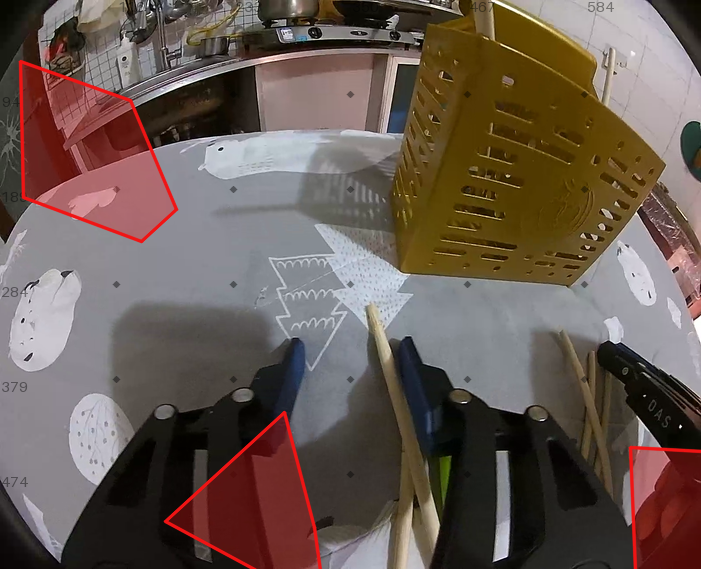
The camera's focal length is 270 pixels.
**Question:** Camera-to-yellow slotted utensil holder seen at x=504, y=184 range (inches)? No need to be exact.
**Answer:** 4 inches

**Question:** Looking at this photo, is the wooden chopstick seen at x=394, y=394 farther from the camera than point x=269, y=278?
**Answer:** no

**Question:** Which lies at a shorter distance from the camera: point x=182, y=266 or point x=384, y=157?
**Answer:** point x=182, y=266

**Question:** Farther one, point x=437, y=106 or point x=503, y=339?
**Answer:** point x=503, y=339

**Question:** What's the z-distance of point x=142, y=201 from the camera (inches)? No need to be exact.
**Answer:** 7 inches

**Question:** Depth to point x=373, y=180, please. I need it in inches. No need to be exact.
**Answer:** 8 inches

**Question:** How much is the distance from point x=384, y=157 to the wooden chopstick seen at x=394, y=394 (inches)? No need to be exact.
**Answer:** 7 inches

